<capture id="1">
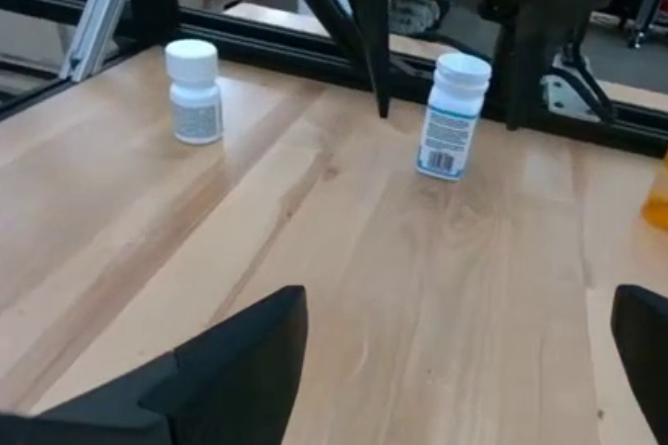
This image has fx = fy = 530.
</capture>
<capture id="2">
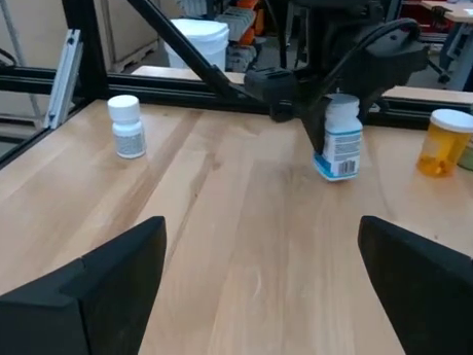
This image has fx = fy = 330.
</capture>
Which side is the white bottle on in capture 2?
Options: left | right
left
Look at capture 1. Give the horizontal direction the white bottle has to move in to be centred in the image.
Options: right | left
left
